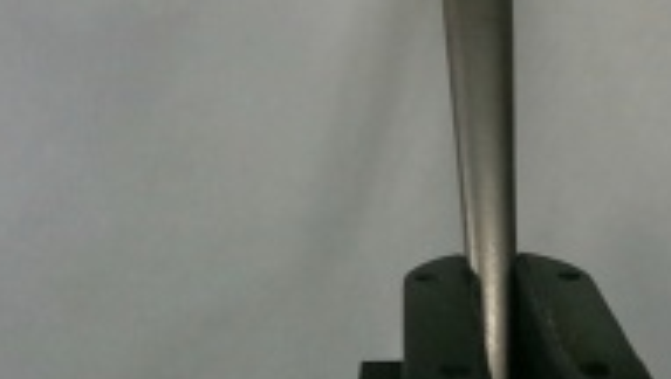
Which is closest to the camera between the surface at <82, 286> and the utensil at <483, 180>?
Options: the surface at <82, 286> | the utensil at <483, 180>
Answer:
the utensil at <483, 180>
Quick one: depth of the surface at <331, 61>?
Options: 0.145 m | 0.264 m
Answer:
0.145 m
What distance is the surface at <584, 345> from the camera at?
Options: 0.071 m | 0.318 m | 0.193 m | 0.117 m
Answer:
0.071 m
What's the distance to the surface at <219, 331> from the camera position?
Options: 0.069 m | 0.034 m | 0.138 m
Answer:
0.138 m
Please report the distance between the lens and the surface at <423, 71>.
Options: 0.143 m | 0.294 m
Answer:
0.143 m
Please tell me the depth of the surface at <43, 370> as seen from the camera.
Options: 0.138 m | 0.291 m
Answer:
0.138 m
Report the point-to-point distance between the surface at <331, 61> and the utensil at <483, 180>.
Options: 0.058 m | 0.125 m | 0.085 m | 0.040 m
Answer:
0.058 m
